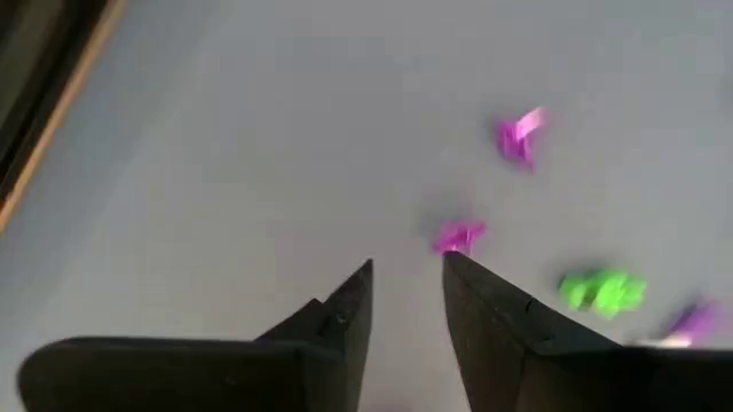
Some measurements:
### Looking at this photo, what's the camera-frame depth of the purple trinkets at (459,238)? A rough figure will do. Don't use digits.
one hundred fifty-three millimetres

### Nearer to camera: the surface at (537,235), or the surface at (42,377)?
the surface at (42,377)

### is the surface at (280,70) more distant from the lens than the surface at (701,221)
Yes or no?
no

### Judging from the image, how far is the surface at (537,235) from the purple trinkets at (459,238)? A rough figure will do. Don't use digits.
thirty-four millimetres

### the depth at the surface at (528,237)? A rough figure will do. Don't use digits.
one hundred fifty-seven millimetres

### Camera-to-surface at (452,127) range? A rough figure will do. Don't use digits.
one hundred forty millimetres

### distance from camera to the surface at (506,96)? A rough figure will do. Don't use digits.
one hundred thirty-nine millimetres

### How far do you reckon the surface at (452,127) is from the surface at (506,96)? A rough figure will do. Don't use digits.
twenty-three millimetres

